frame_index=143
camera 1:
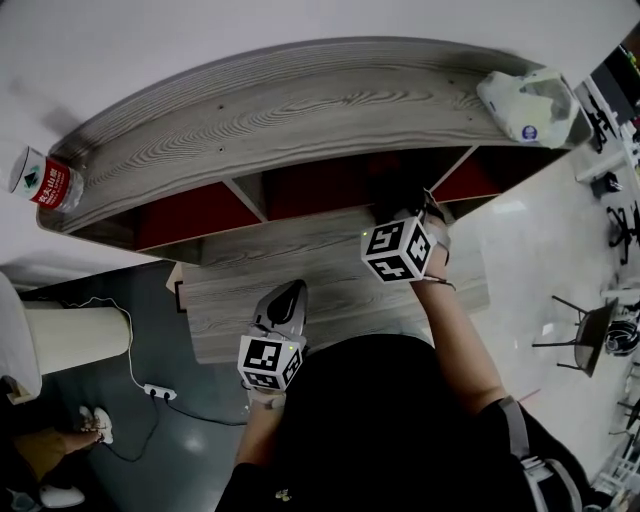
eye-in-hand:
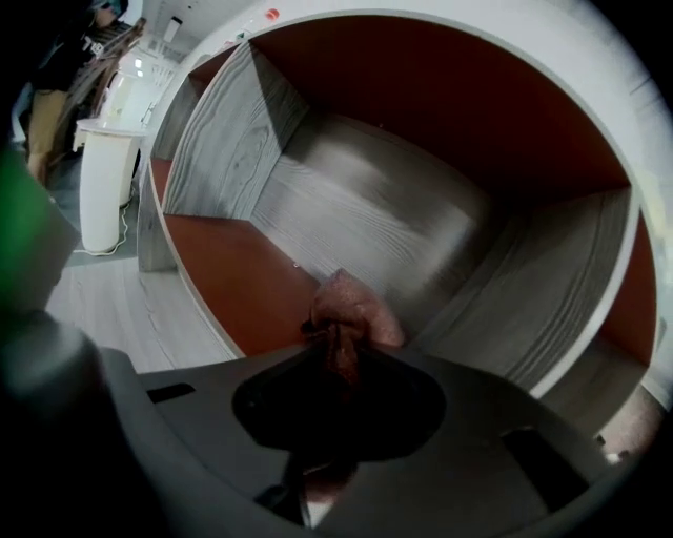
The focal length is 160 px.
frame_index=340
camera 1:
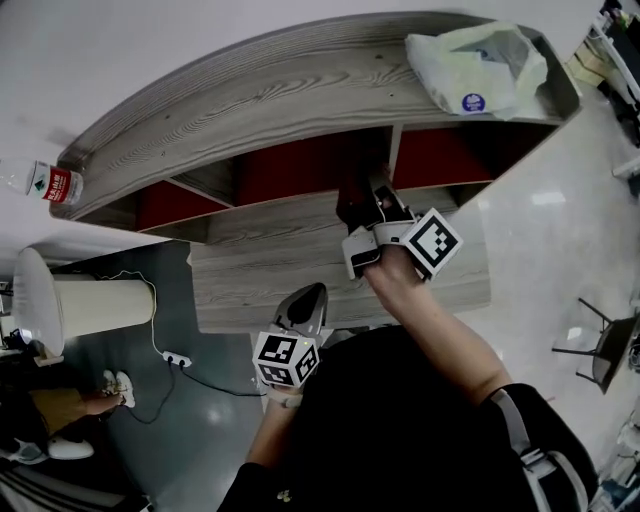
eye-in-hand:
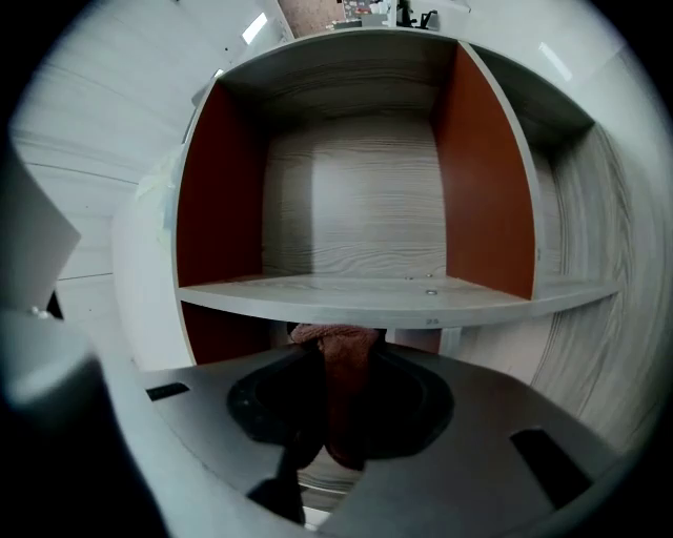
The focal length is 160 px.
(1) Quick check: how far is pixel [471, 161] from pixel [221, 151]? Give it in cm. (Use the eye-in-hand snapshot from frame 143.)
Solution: 25.8 cm
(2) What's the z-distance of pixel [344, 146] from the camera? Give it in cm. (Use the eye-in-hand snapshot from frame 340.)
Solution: 19.9 cm
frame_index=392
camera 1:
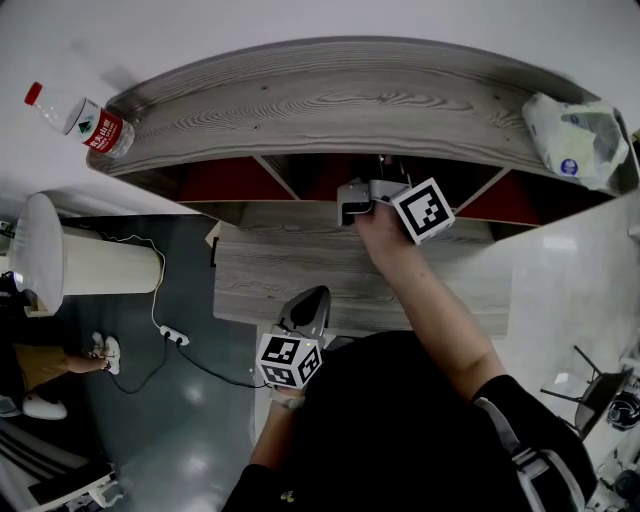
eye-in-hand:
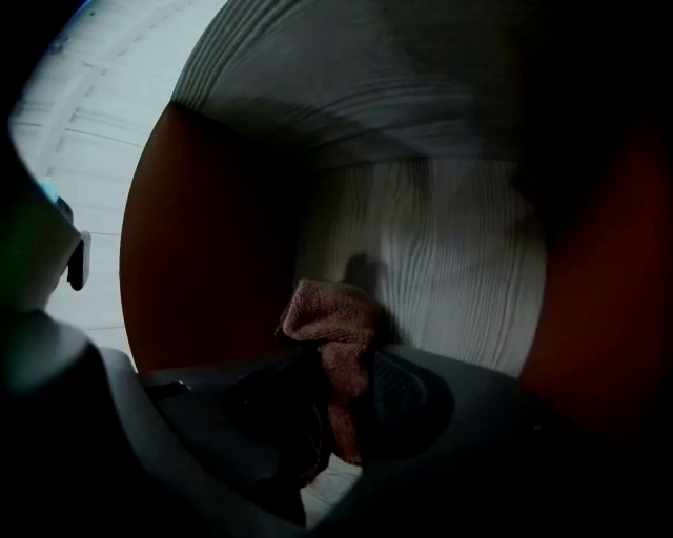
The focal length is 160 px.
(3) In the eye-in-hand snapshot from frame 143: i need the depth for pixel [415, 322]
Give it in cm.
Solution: 16.7 cm
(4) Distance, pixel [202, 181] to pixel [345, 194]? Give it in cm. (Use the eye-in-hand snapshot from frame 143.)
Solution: 17.1 cm
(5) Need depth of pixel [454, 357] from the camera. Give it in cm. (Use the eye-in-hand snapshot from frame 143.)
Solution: 9.5 cm
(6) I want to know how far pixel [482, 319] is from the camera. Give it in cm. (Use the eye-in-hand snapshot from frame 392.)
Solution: 7.7 cm
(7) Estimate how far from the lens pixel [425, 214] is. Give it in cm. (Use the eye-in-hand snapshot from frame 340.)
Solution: 19.4 cm
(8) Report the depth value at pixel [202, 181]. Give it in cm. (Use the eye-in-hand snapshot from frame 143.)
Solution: 13.7 cm
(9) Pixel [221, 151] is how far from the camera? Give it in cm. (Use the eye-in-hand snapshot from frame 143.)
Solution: 13.3 cm
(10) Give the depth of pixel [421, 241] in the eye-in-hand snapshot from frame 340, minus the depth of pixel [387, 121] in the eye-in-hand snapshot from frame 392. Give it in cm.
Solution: 12.6 cm
